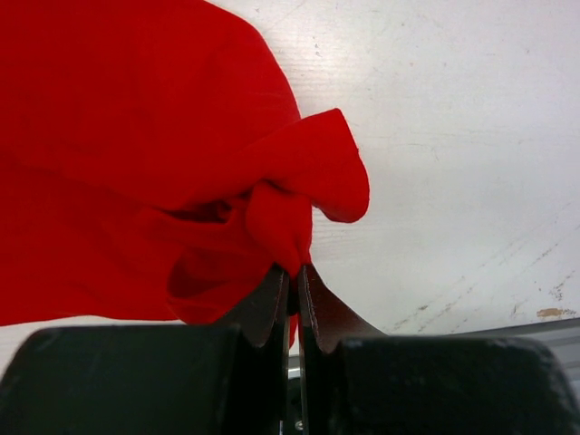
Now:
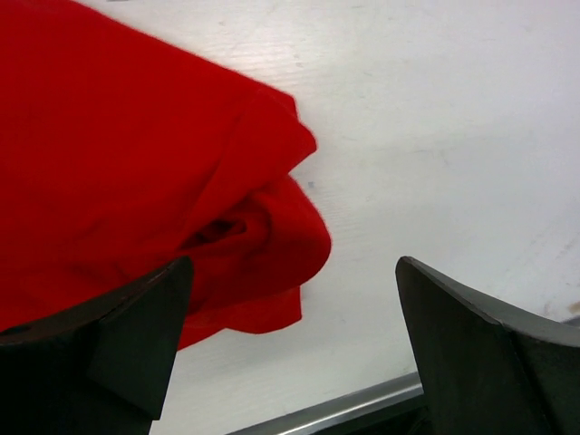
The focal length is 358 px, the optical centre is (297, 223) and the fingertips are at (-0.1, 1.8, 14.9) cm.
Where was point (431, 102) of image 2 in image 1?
[430, 103]
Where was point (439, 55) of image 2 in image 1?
[442, 62]
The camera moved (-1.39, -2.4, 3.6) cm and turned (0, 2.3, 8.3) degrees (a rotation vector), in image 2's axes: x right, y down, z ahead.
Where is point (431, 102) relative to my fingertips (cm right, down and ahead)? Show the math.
Match in image 1: (430, 103)
Lens distortion: small
With the camera's turn undone = (430, 103) rotated by (0, -2.3, -8.3) degrees = (396, 88)
Parallax in x = 396 - 431 = -35 px
Pixels from centre = 396 - 297 = 99 px
Depth = (focal length * move right - pixels from centre * move ahead) / parallax = (358 * (-1.39) - 99 * 3.6) / (-35) = (-497.62 - 356.4) / (-35) = -854.02 / (-35) = 24.4 cm
Right of the camera: about 9.3 cm
Down from the camera: about -8.3 cm
From the fingertips = (right, down, depth) - fingertips = (9.3, -8.3, 24.4) - (-0.1, 1.8, 14.9) = (9.4, -10.1, 9.5) cm
Between the fingers? no
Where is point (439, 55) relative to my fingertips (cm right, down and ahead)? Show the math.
Match in image 1: (442, 62)
Lens distortion: small
With the camera's turn undone = (442, 62) rotated by (0, -2.3, -8.3) degrees = (401, 46)
Parallax in x = 401 - 439 = -38 px
Pixels from centre = 401 - 297 = 104 px
Depth = (focal length * move right - pixels from centre * move ahead) / parallax = (358 * (-1.39) - 104 * 3.6) / (-38) = (-497.62 - 374.4) / (-38) = -872.02 / (-38) = 22.9 cm
Right of the camera: about 9.2 cm
Down from the camera: about -10.9 cm
From the fingertips = (right, down, depth) - fingertips = (9.2, -10.9, 22.9) - (-0.1, 1.8, 14.9) = (9.3, -12.7, 8.0) cm
Between the fingers? no
